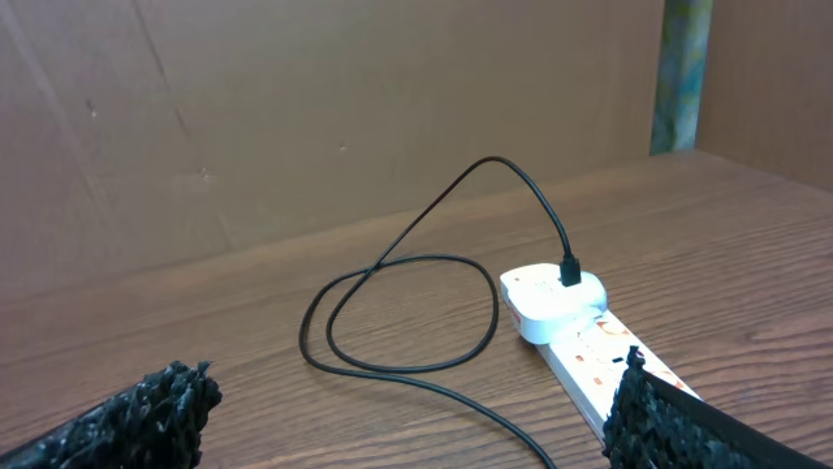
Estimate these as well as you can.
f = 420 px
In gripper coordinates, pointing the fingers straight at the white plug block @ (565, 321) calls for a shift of 11 cm to the right and 11 cm down.
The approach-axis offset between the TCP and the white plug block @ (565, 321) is 18 cm.
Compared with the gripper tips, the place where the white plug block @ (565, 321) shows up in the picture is higher.
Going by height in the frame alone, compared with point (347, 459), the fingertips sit higher.
